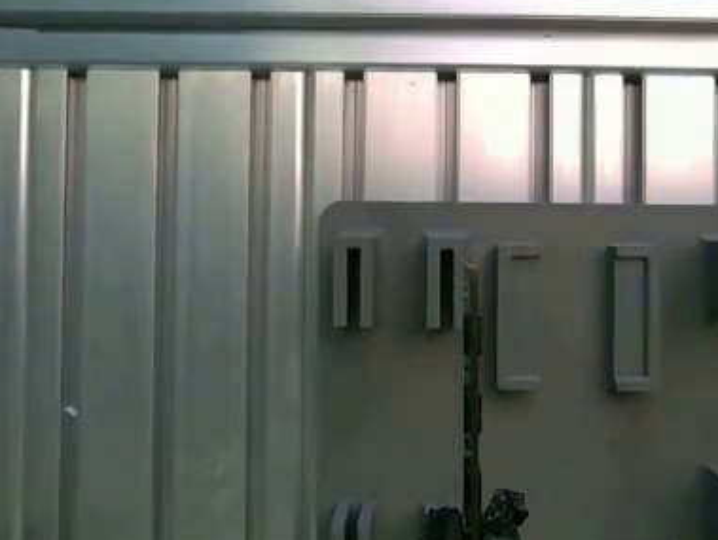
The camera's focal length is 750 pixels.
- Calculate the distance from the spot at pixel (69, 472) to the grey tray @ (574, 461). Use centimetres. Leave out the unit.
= 21.2
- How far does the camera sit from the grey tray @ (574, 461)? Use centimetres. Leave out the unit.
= 30.8
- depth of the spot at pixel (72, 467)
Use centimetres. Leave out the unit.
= 33.1
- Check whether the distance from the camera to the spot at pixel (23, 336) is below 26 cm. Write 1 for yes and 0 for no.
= 0
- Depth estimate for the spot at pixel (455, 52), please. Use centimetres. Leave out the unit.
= 31.0
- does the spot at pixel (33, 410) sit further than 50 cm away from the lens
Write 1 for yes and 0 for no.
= 0
